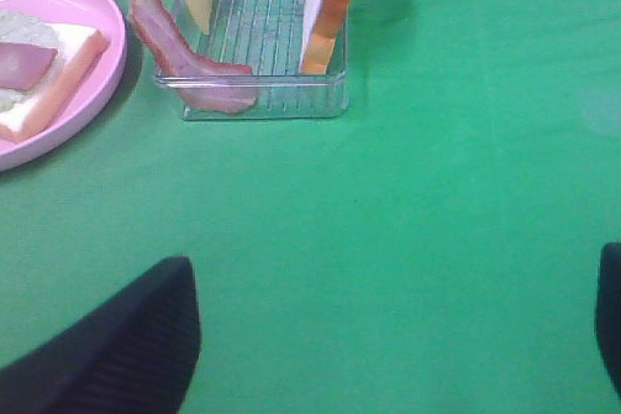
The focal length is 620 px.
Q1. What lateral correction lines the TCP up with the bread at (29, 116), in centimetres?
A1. 24.2 to the left

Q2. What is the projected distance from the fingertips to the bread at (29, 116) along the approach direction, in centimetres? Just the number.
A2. 30.9

